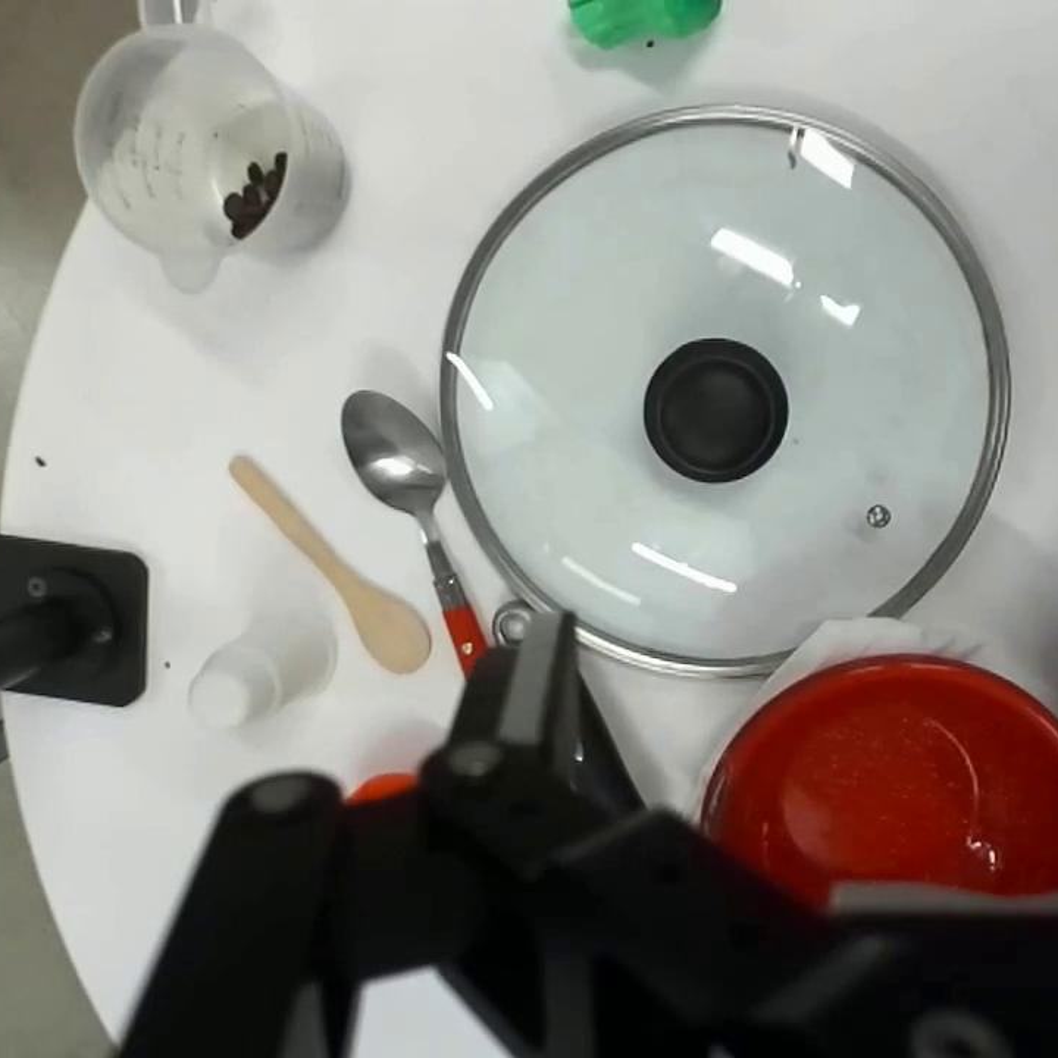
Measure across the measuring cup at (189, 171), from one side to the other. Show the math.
Physical size ≈ 8.8 cm
Opposite edges: (127, 235), (278, 81)
Size in the image = sqrt((278 - 127)^2 + (235 - 81)^2) = 216 px
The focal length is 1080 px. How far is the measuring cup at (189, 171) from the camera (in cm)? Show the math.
Depth = focal length * physical size / size in the image = 1080 * 8.8 / 216 = 44.0 cm
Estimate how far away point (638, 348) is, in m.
0.47
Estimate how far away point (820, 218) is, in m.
0.46
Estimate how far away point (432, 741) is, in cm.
52.3
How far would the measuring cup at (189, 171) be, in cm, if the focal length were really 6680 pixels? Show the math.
Depth = focal length * physical size / size in the image = 6680 * 8.8 / 216 = 272.1 cm
